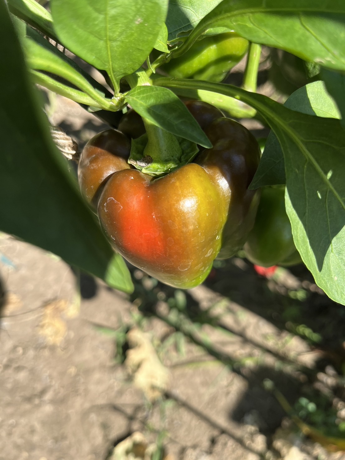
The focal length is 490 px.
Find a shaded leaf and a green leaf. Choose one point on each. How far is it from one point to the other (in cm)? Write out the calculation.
Shaded leaf: pixel (166, 112), depth: about 18.6 cm
Green leaf: pixel (273, 149), depth: about 21.9 cm
Offset across the image: about 4.8 cm
Depth offset = 21.9 - 18.6 = 3.3 cm
Distance = sqrt(offset across the image^2 + depth offset^2) = sqrt(4.8^2 + 3.3^2) = 5.8 cm
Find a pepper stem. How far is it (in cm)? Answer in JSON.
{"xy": [156, 135], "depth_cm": 23.5}
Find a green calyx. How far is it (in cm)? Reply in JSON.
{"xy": [161, 156], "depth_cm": 24.0}
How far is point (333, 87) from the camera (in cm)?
17.3
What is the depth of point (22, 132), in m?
0.126
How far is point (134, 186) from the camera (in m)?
0.227
